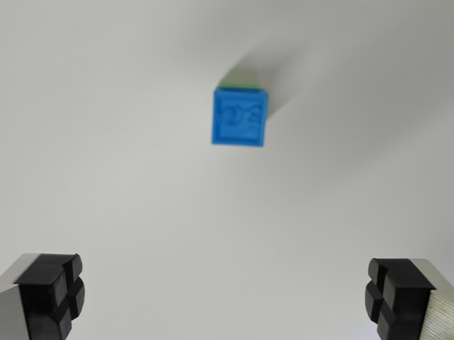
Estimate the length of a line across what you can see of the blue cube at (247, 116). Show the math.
Actual size ≈ 5.2 cm
Opposite edges: (213, 114), (266, 118)
Apparent size = √((266 − 213)² + (118 − 114)²) = 53 px
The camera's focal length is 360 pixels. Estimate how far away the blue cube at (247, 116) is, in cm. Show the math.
Depth = focal length × actual size / apparent size = 360 × 5.2 / 53 = 35.3 cm
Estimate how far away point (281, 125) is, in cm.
46.5
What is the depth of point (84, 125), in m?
0.470
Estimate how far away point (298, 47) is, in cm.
43.6
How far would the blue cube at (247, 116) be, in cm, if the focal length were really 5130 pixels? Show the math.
Depth = focal length × actual size / apparent size = 5130 × 5.2 / 53 = 503.3 cm
